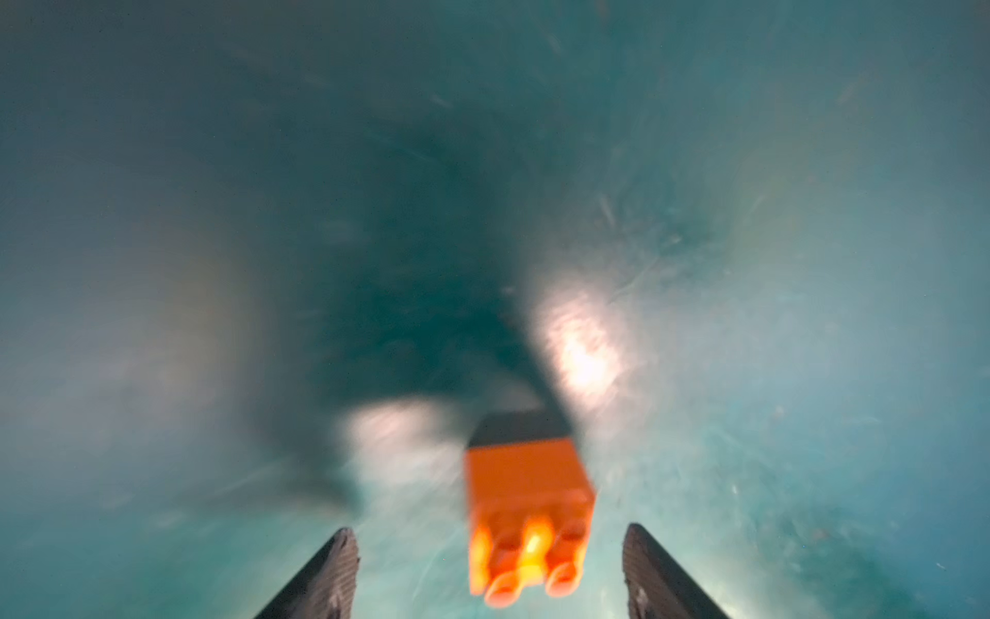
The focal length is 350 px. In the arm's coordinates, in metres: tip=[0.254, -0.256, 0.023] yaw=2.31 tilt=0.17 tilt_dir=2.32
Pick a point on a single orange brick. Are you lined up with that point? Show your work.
Single orange brick: at (528, 515)
Spot straight below the gripper: (489, 522)
Offset right in the picture ≈ 0.009 m
Offset up in the picture ≈ 0.010 m
Picture right, in the arm's axes = (cos(yaw), sin(yaw)) = (cos(2.31), sin(2.31)) = (-0.674, 0.739)
Picture up, in the arm's axes = (-sin(yaw), cos(yaw)) = (-0.739, -0.674)
Move = offset right · picture right + offset up · picture up = 0.009 · (-0.674, 0.739) + 0.010 · (-0.739, -0.674) = (-0.013, 0.000) m
Target = tip + move = (0.254, -0.256) + (-0.013, 0.000) = (0.241, -0.256) m
Length of the move = √((-0.013)² + 0.000²) = 0.013 m
Lined up (within 0.02 m)? 0.013 < 0.02, so yes
